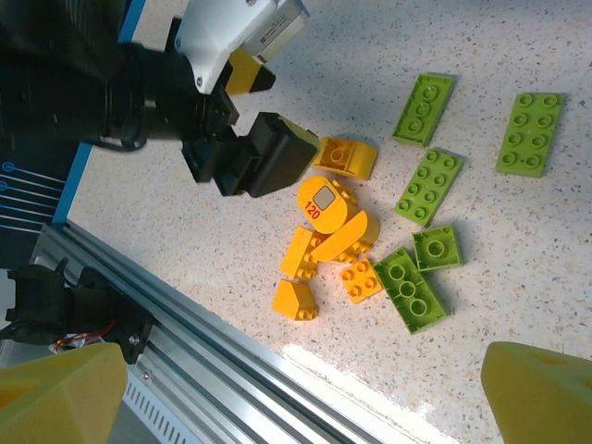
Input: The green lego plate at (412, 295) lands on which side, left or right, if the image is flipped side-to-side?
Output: left
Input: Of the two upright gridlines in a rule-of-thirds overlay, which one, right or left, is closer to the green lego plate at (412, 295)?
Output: right
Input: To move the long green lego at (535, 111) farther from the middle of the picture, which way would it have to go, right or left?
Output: right
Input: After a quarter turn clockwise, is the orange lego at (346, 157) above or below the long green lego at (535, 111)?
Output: above
